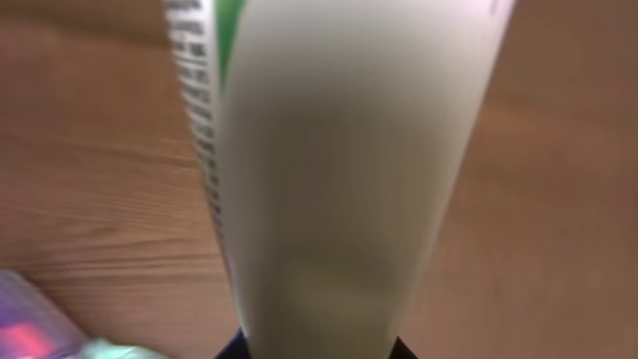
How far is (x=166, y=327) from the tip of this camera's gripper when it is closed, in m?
0.32

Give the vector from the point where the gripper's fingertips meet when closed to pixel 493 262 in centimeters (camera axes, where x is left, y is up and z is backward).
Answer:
(-21.2, -6.6, -28.8)

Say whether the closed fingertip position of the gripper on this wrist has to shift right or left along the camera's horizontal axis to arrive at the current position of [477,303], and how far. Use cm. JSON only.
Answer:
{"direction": "right", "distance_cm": 18.4}

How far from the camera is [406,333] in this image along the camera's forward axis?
351mm

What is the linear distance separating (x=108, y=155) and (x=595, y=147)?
0.65m

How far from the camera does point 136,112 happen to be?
421mm

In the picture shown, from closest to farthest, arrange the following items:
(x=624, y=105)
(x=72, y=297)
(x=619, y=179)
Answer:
1. (x=72, y=297)
2. (x=619, y=179)
3. (x=624, y=105)

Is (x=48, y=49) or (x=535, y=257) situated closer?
(x=535, y=257)

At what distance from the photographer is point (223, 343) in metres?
0.34

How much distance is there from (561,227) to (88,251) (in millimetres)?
567

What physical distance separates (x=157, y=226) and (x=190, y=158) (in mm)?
92

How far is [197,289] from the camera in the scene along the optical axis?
0.35 metres

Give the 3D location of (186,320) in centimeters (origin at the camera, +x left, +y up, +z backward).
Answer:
(13.8, -15.2, -34.3)

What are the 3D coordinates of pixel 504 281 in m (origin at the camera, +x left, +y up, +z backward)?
(-0.222, -0.122, -0.376)

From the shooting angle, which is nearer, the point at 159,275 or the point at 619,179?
the point at 159,275

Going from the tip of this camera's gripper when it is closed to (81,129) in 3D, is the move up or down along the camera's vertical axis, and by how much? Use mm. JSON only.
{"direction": "up", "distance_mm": 97}

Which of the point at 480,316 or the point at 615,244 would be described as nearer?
the point at 480,316

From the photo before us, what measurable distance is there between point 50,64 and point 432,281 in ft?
1.88

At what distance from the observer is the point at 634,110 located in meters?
0.47

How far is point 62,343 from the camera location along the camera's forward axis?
0.942ft

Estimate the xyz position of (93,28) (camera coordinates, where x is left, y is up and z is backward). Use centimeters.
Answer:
(31.1, 20.9, -44.7)

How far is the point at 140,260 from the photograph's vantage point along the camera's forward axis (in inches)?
14.18

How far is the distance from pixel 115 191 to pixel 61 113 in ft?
0.45

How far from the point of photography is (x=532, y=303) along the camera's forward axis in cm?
37.0

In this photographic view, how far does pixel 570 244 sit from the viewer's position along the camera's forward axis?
396 millimetres

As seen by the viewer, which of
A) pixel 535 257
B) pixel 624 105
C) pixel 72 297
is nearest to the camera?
pixel 72 297
